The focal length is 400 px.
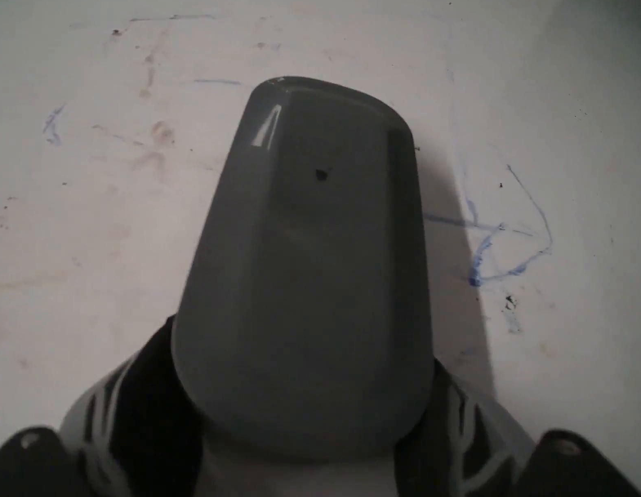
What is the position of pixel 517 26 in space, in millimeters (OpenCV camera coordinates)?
(150, -169, 288)

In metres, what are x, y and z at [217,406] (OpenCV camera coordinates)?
(-0.021, 0.032, 0.078)

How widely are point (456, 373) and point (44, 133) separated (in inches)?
6.48

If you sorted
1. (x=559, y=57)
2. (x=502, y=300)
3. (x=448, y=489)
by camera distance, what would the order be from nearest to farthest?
(x=448, y=489)
(x=502, y=300)
(x=559, y=57)

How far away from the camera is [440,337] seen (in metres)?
0.125

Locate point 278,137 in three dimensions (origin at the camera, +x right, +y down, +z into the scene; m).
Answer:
(-0.012, -0.033, 0.116)

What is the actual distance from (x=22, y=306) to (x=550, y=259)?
0.605 ft

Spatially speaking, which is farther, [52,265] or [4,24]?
[4,24]

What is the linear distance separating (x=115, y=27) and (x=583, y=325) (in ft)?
0.793

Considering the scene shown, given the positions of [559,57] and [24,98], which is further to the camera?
[559,57]

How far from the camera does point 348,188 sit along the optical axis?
10.9cm

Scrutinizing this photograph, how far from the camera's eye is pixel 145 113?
0.492 ft

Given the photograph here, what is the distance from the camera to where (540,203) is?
0.573 ft

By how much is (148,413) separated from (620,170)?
25.7 centimetres

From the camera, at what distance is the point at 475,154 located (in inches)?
7.18

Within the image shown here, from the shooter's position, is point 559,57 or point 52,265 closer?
point 52,265

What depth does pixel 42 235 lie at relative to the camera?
0.112 meters

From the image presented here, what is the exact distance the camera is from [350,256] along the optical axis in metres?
0.098

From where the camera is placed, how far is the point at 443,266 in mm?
141

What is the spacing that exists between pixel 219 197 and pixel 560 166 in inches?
6.86

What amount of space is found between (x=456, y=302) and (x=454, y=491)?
7.4 centimetres

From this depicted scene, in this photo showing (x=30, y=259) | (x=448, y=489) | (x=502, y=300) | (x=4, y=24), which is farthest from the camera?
(x=4, y=24)

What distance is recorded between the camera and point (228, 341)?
8.3 cm
